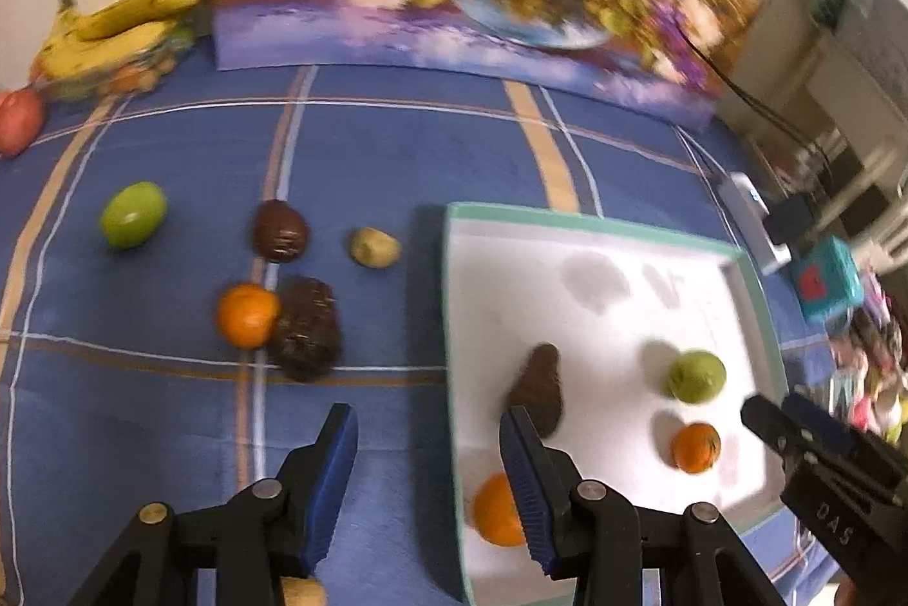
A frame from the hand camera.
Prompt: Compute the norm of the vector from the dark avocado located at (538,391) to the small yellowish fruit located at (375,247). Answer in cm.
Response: They're about 12.0 centimetres apart.

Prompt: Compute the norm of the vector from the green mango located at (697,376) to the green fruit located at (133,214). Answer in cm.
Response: They're about 37.5 centimetres apart.

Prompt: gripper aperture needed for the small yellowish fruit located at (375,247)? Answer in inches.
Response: 0.9 inches or so.

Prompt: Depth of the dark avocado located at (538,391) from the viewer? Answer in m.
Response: Estimated at 0.192 metres.

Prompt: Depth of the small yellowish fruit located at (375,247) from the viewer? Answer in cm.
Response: Roughly 22.4 centimetres from the viewpoint.

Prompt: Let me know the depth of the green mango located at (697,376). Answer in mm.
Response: The camera is 206 millimetres from the green mango located at (697,376).

